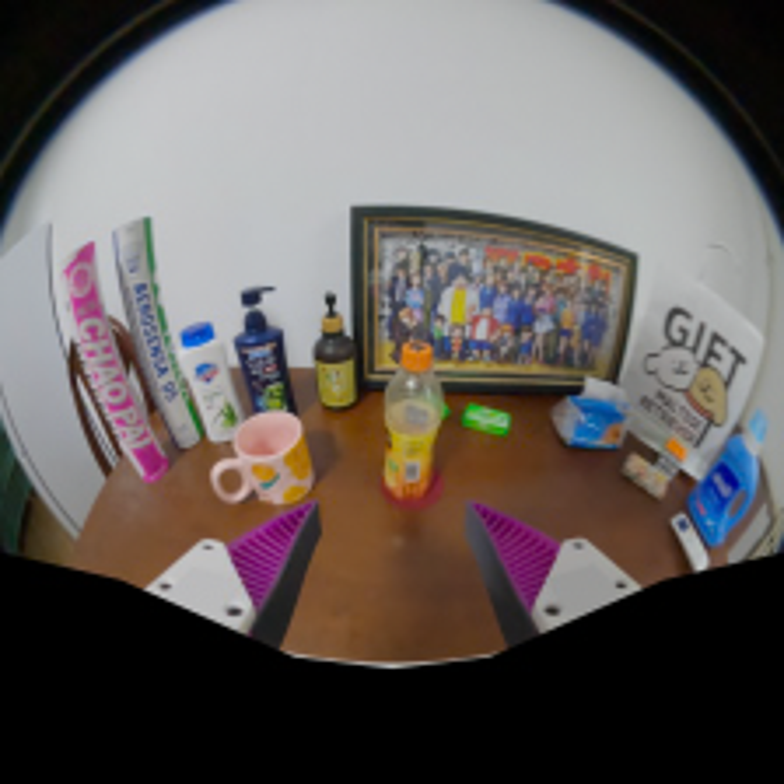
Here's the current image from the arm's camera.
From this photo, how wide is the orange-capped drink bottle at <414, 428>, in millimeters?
56 millimeters

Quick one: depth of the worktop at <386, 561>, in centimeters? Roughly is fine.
32 centimeters

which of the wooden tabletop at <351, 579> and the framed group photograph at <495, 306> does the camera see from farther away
the framed group photograph

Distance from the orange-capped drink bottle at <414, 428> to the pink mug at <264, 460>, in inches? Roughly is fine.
7 inches

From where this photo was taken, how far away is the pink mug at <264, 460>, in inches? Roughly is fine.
13 inches

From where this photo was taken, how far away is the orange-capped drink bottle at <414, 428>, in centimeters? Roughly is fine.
32 centimeters

